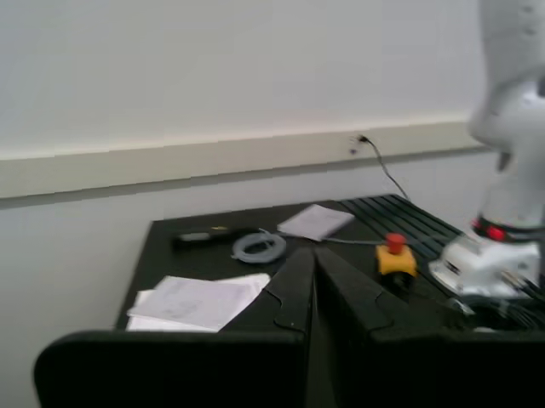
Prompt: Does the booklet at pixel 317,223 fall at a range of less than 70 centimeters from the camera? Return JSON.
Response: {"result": false}

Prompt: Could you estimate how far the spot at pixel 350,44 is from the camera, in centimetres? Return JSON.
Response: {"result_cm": 115.3}

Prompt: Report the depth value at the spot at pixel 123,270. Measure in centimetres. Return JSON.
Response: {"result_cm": 119.2}

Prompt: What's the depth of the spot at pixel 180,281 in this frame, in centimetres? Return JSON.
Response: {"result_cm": 76.3}

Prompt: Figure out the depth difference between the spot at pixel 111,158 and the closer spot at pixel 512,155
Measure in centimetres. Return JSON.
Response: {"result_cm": 41.7}

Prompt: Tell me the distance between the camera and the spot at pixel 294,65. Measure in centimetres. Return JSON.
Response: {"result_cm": 112.2}

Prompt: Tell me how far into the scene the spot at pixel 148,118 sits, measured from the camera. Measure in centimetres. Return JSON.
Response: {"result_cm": 105.0}

